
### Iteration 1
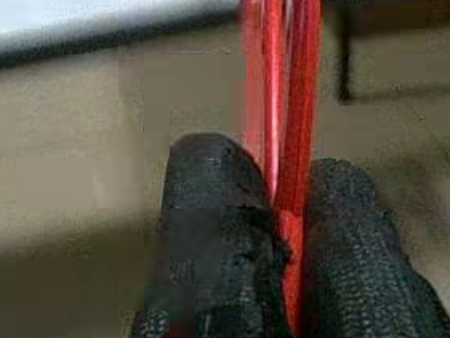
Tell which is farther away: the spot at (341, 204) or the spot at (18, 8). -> spot at (18, 8)
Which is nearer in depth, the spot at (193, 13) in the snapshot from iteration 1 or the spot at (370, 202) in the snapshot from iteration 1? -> spot at (370, 202) in the snapshot from iteration 1

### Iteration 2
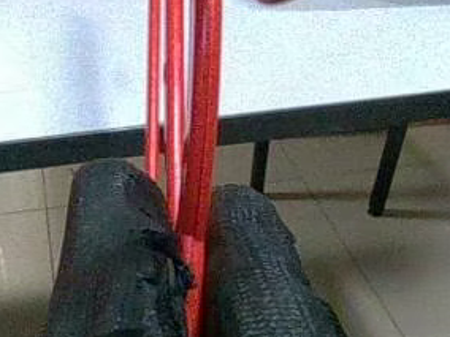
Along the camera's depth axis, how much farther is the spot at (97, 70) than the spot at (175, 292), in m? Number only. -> 0.250
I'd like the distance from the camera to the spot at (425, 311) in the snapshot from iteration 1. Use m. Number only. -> 0.065
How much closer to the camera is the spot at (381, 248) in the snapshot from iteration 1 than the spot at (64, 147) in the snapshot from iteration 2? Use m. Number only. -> 0.201
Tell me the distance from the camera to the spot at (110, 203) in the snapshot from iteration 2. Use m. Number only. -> 0.075
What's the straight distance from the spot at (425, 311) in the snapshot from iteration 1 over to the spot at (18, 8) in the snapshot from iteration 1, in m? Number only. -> 0.238
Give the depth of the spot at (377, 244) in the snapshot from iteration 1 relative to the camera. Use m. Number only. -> 0.071
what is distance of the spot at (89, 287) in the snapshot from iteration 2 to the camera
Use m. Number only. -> 0.062
